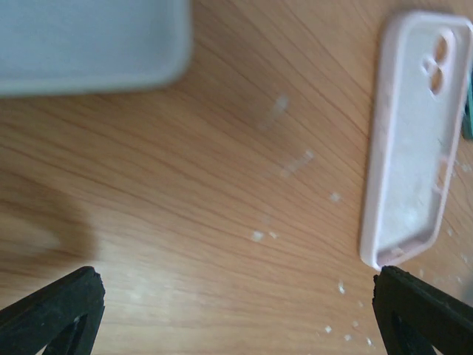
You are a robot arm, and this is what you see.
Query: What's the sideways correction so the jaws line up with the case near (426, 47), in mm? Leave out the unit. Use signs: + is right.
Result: 108
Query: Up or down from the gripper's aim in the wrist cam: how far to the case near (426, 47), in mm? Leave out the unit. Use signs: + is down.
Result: -71
